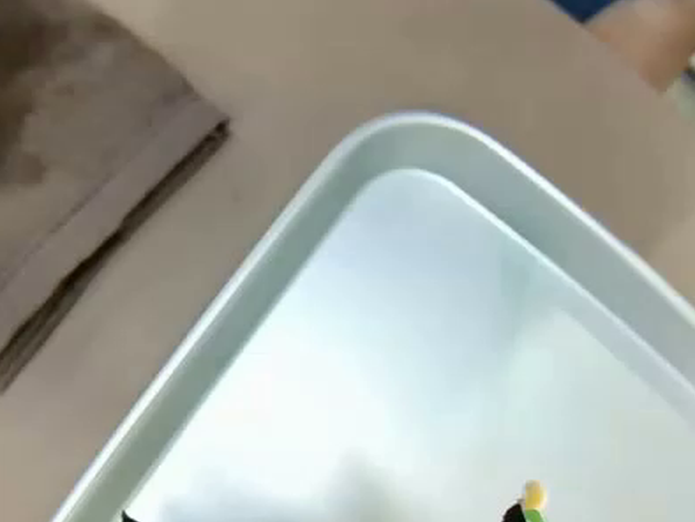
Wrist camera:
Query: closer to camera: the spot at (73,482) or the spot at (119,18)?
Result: The spot at (73,482).
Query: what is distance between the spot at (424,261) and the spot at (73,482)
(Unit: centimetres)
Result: ~16.9 centimeters.
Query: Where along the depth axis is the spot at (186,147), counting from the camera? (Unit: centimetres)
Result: ~25.5 centimeters.
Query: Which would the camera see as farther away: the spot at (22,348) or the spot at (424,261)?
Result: The spot at (424,261).
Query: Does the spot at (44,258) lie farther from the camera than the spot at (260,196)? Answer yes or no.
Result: No.
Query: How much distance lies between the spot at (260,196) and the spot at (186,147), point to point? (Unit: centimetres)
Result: ~3.7 centimeters.
